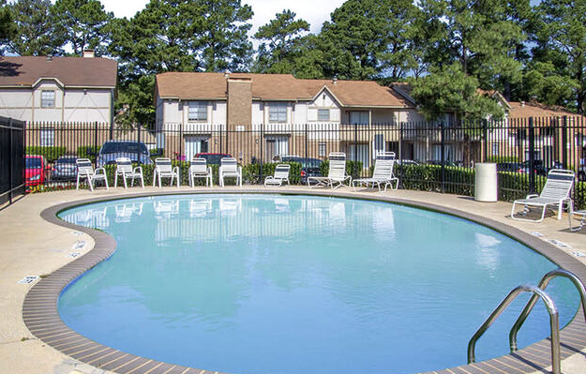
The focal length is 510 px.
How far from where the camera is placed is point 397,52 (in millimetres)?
47437

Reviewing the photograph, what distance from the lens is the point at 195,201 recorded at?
1489 centimetres

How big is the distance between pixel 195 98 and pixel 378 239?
2679cm

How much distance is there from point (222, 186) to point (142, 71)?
29.5 m

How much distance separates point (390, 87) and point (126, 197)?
30428 millimetres

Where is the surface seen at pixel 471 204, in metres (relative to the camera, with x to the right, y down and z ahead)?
(4.38, 0.44, 12.63)

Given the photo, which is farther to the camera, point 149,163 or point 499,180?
point 149,163

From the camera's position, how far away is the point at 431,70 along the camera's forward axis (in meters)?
35.8

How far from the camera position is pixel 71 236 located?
8324 millimetres

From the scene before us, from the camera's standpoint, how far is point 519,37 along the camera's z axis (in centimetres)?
3391

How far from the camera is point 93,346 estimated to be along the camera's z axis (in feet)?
12.6

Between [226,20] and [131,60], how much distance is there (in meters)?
9.73

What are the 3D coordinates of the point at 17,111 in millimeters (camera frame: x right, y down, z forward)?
(-17683, -4871, 32839)

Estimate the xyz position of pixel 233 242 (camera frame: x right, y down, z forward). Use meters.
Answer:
(-1.03, 0.96, 8.92)

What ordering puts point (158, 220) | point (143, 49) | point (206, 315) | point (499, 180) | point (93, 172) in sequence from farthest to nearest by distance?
point (143, 49) > point (93, 172) > point (499, 180) > point (158, 220) > point (206, 315)

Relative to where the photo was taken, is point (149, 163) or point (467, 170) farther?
point (149, 163)

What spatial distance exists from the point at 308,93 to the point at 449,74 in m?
9.55

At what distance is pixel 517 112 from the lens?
40.8 meters

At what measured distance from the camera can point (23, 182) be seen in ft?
48.8

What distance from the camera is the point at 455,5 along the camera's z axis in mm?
34940

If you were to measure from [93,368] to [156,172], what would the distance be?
48.7 ft

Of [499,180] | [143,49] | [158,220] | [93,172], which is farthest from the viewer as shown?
[143,49]

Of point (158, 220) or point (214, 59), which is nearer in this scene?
point (158, 220)
